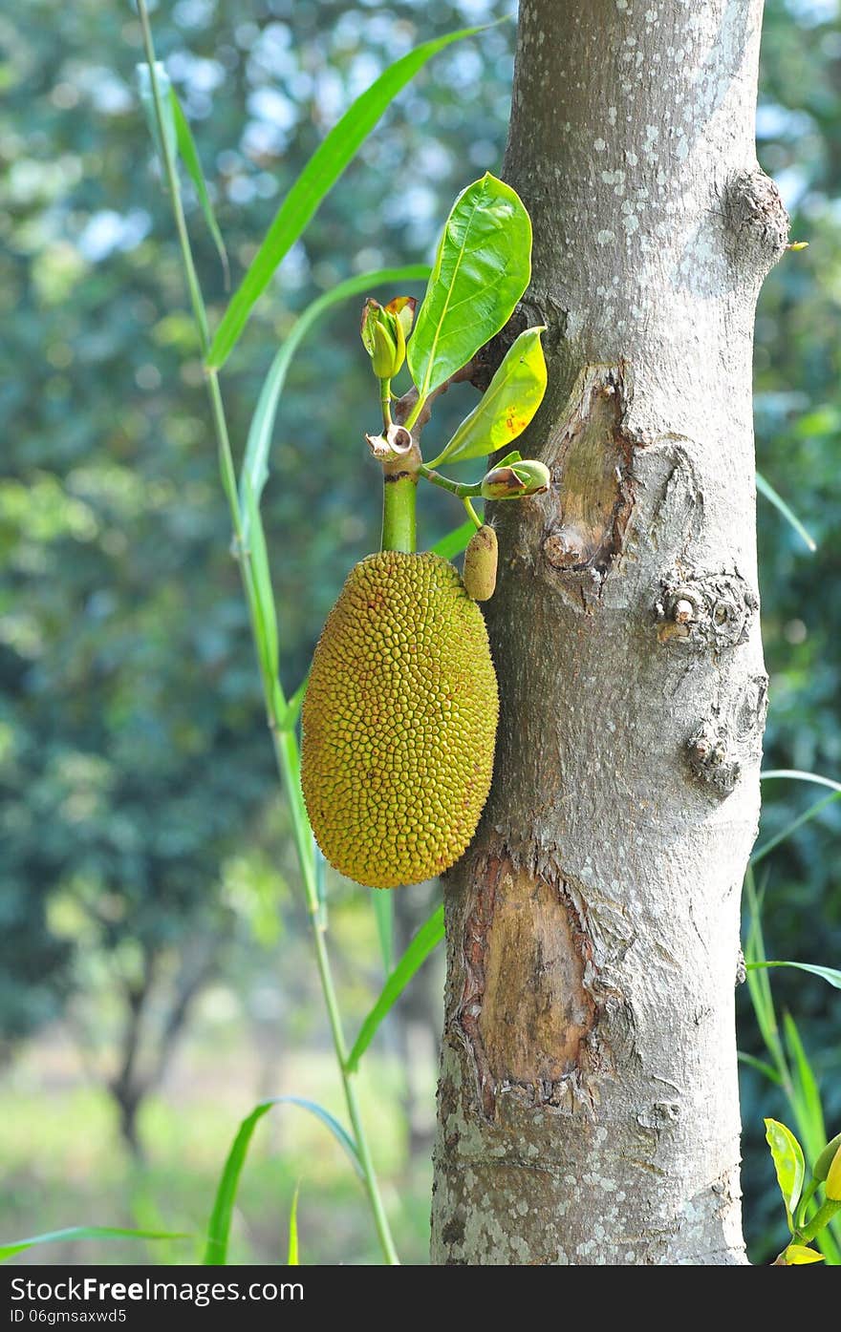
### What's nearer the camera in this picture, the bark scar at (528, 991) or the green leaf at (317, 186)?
Looks like the bark scar.

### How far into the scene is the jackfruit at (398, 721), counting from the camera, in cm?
Close to 113.1 cm.

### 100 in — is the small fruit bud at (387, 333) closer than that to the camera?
Yes

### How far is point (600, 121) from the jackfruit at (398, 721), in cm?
They're about 40.0 cm apart.

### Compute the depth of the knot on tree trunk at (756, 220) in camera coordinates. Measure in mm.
It's about 1188 mm away.

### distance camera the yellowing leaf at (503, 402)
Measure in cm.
Looks like 114.4 cm.

